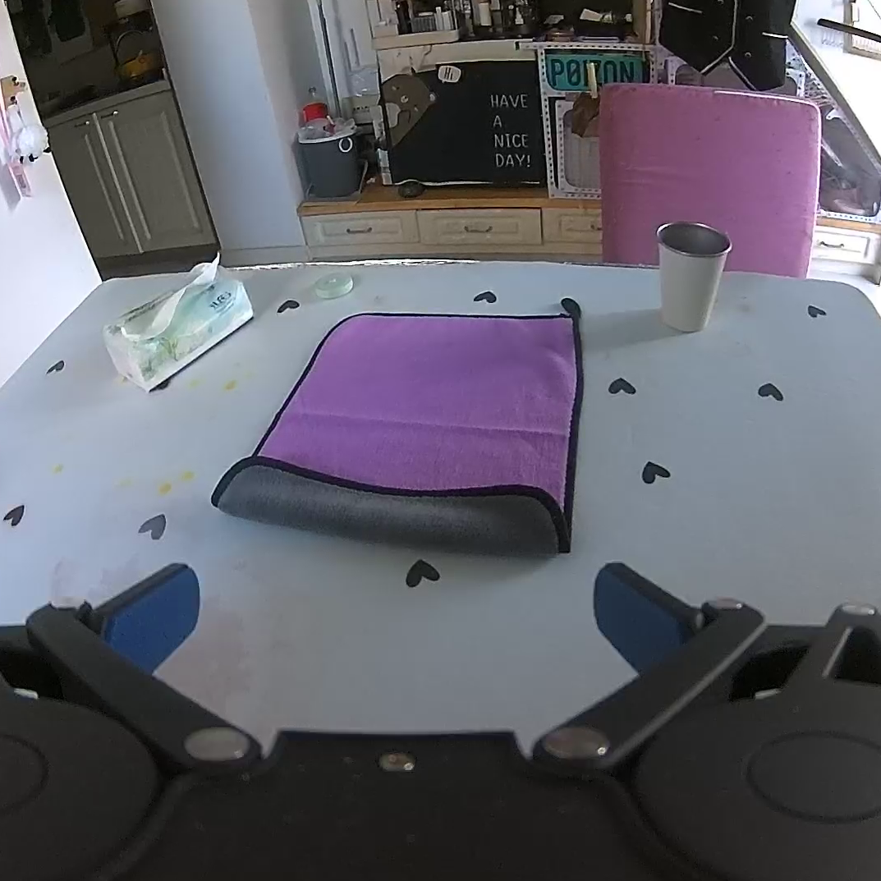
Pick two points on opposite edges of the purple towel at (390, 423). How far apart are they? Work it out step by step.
Actual size: about 29.1 cm
Endpoints: (276, 416), (574, 436)
Apparent size = sqrt((574 - 276)^2 + (436 - 416)^2) = 299 px
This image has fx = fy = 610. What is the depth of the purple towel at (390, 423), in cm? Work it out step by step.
Distance from the camera = focal length * actual size / apparent size = 610 * 29.1 / 299 = 59.4 cm
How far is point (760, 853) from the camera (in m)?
0.037
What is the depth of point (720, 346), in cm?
59.9
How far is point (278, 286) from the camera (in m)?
0.835
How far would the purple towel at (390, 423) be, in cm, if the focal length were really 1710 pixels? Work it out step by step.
Distance from the camera = focal length * actual size / apparent size = 1710 * 29.1 / 299 = 166.4 cm
